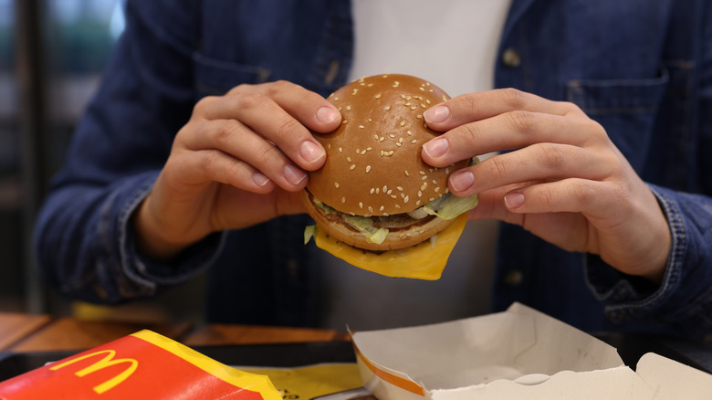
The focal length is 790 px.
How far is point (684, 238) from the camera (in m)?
0.437
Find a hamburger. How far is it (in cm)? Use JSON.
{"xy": [385, 182], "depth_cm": 40.2}
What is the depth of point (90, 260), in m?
0.525
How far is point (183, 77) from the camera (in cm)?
60.6
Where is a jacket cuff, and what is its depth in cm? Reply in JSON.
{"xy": [639, 288], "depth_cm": 46.3}
